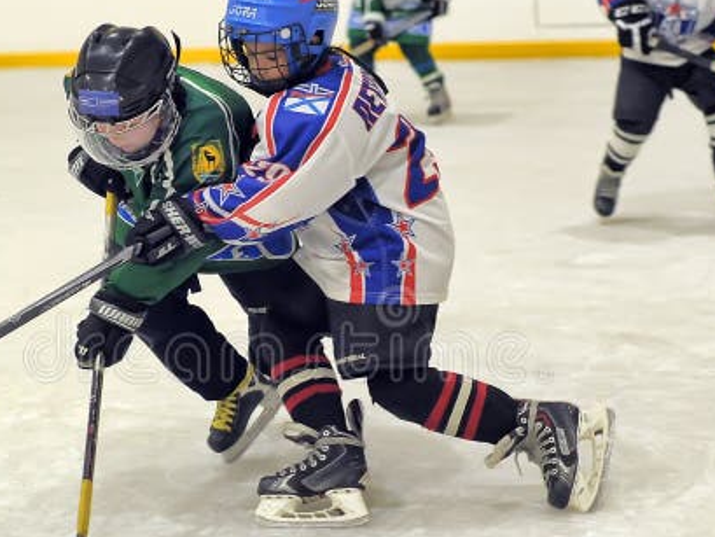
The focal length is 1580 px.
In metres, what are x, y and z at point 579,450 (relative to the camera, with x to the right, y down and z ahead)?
(0.35, 0.29, 2.48)

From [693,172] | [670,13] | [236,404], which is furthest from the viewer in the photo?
[693,172]

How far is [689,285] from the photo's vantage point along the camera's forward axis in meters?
3.64

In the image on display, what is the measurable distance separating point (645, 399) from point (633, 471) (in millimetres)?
373

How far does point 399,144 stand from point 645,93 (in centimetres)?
215

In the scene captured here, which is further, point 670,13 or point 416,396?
point 670,13

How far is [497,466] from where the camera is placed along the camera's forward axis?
2.56 metres

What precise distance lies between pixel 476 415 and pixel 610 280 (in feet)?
4.68

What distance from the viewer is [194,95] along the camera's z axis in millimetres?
2360

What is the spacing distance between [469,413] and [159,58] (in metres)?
0.69

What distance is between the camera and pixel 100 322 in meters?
2.30

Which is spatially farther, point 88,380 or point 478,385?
point 88,380

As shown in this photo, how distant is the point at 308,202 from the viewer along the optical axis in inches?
86.2

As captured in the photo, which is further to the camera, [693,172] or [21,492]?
[693,172]

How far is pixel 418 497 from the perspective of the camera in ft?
8.07

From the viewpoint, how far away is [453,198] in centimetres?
474

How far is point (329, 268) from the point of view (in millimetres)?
2344

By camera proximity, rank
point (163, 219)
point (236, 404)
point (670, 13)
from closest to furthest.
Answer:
point (163, 219) → point (236, 404) → point (670, 13)

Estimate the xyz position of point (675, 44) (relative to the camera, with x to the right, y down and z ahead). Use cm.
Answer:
(83, -59, 422)

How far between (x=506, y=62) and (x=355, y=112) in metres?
5.66

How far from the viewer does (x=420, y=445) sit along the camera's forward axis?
2.70 meters

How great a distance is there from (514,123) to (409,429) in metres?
3.40

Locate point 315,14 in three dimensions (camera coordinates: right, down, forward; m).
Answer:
(-0.06, -0.36, 2.25)
